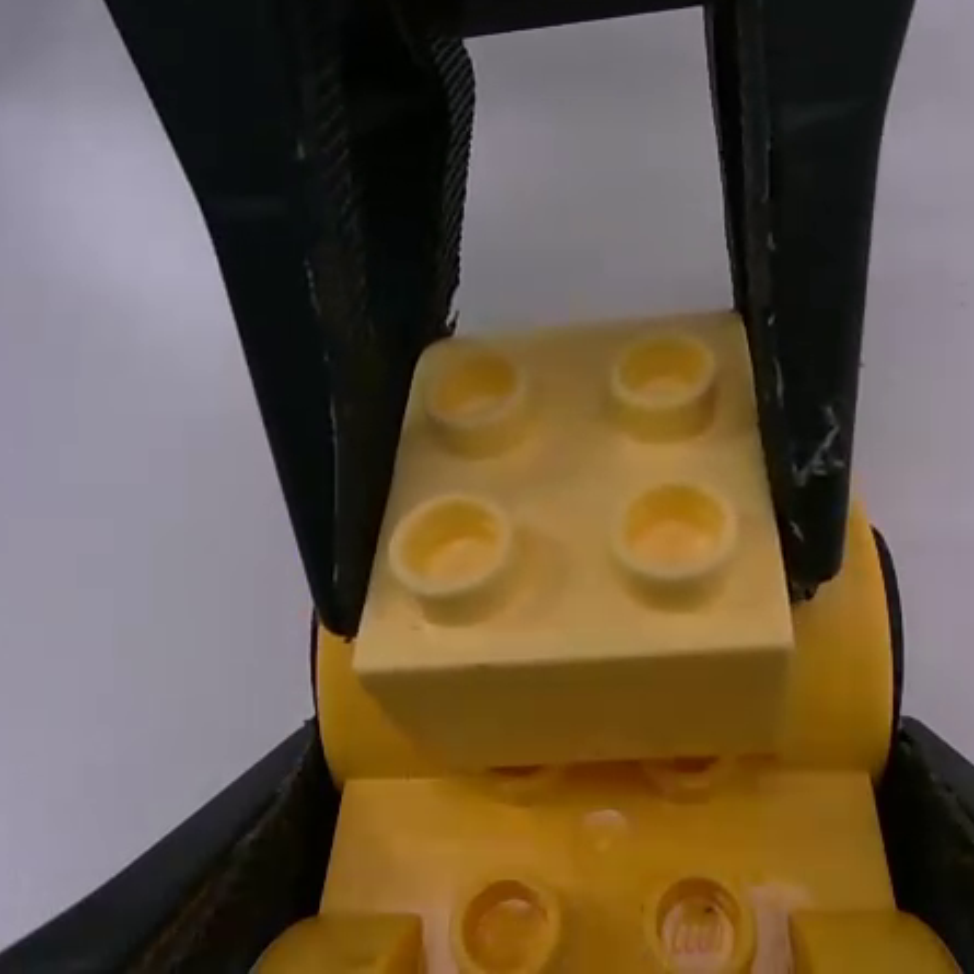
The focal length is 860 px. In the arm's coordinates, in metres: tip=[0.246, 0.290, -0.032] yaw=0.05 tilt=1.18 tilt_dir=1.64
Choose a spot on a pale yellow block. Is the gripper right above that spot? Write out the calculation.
Pale yellow block: at (578, 548)
Where the gripper would land: (612, 773)
Offset right in the picture ≈ -0.001 m
Offset up in the picture ≈ 0.003 m
Picture right, in the arm's axes = (cos(yaw), sin(yaw)) = (cos(0.05), sin(0.05)) = (0.999, 0.050)
Picture up, in the arm's axes = (-sin(yaw), cos(yaw)) = (-0.050, 0.999)
Move = offset right × picture right + offset up × picture up = -0.001 × (0.999, 0.050) + 0.003 × (-0.050, 0.999) = (-0.001, 0.003) m
Goal = tip + move = (0.246, 0.290) + (-0.001, 0.003) = (0.245, 0.293) m
Distance to move = √((-0.001)² + 0.003²) = 0.003 m
Lined up (within 0.02 m)? 0.003 < 0.02, so yes
